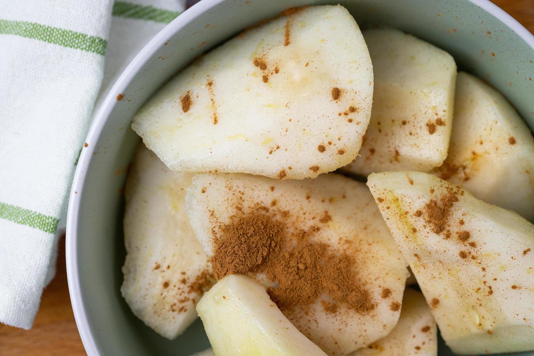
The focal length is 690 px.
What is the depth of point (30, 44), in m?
0.203
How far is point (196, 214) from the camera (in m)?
0.190
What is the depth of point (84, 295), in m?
0.180
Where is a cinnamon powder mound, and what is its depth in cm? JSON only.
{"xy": [288, 262], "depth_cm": 19.1}
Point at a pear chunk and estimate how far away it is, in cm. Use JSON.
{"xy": [268, 101], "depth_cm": 18.1}
